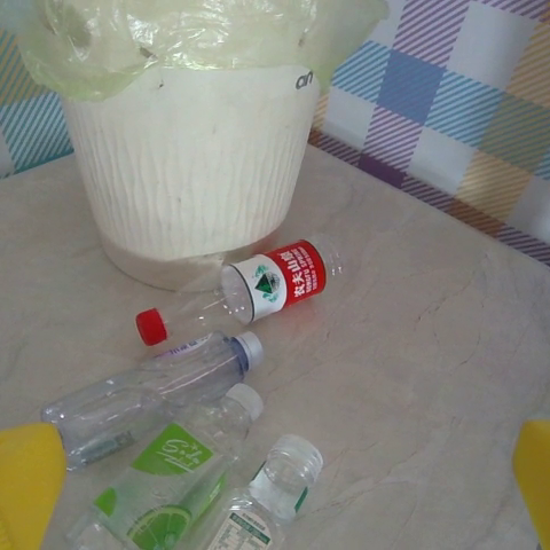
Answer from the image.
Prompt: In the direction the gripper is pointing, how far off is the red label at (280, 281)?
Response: 330 millimetres

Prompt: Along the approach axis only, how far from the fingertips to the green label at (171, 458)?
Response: 153 millimetres

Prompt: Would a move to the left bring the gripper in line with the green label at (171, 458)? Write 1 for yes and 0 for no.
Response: 1

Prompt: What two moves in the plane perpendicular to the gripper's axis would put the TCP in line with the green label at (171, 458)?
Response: left: 78 millimetres; down: 175 millimetres

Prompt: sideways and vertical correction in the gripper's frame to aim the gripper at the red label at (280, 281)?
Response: left: 4 millimetres; down: 127 millimetres

